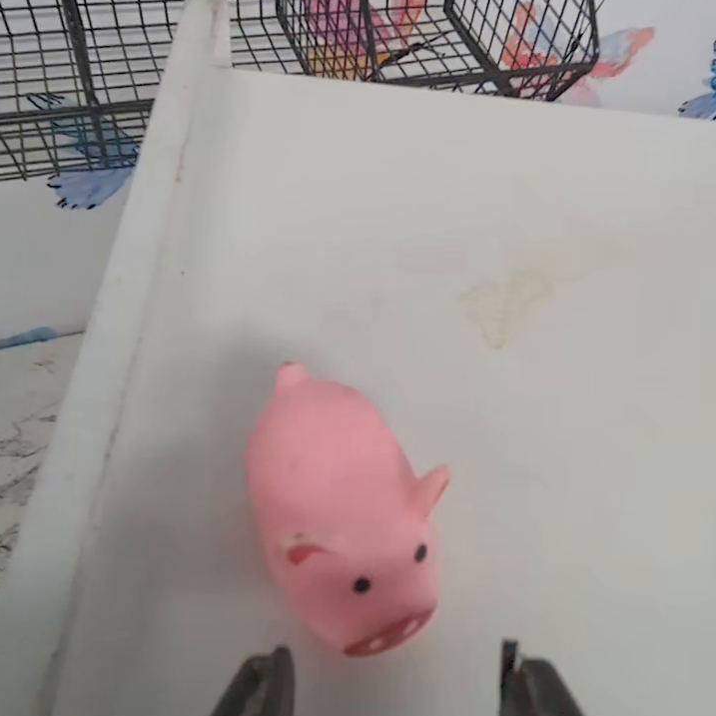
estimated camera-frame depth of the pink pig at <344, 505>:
4.4 inches
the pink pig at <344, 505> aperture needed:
1.2 inches
